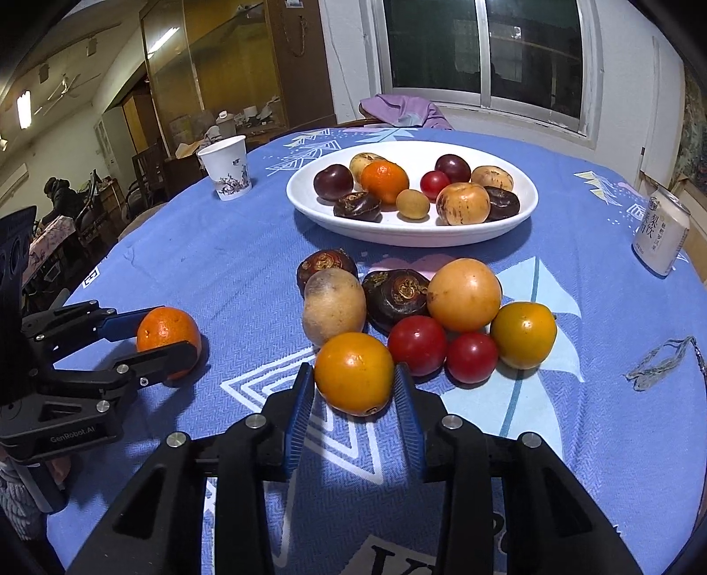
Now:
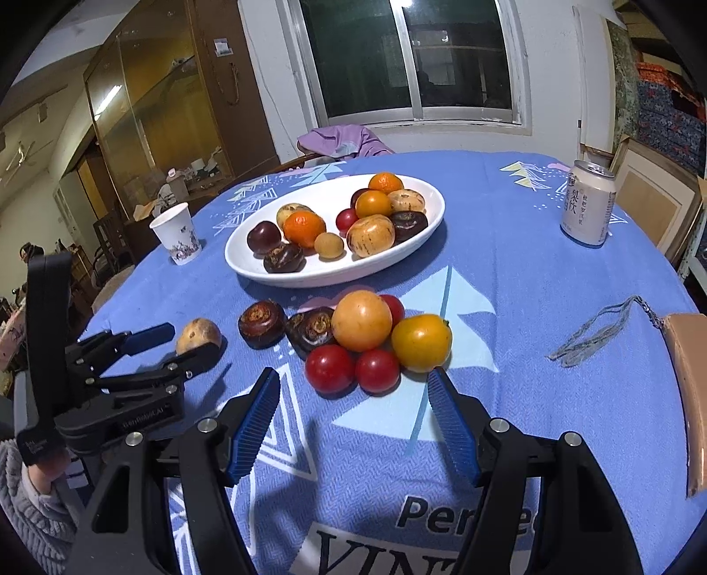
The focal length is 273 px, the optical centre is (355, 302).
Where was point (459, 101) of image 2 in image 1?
[528, 98]
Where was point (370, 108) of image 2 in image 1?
[437, 86]
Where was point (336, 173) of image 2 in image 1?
[408, 137]
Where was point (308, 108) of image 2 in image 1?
[374, 73]
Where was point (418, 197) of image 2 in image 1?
[508, 177]
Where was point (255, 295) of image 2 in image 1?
[317, 242]
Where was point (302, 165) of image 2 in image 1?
[362, 127]
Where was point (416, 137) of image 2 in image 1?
[480, 124]
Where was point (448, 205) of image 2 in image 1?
hidden
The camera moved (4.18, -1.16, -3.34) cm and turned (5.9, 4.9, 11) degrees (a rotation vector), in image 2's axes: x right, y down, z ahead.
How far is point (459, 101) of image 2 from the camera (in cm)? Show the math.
Match in image 1: (528, 98)
Lens distortion: too large to triangulate
Depth by eye ≈ 105.2 cm
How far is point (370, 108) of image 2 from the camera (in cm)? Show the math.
Match in image 1: (437, 86)
Lens distortion: too large to triangulate
Depth by eye ≈ 122.8 cm
